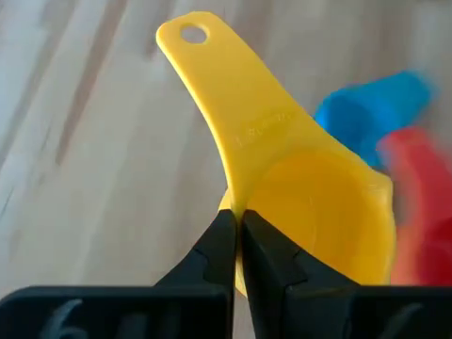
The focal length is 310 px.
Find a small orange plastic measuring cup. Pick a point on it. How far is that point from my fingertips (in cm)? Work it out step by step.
Where the fingertips would meet: at (240, 225), depth ~ 11.0 cm
Small orange plastic measuring cup: at (298, 179), depth ~ 12.3 cm
Ahead = object depth - fingertip depth = 12.3 - 11.0 = 1.3 cm
Right of the fingertips ~ 2.5 cm
Down from the fingertips ~ -1.6 cm
Straight-line distance = sqrt(ahead**2 + right**2 + down**2) = sqrt(1.3**2 + 2.5**2 + (-1.6)**2) = 3.2 cm
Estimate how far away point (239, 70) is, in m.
0.118
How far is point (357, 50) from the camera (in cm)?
27.4
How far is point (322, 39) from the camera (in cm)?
27.6
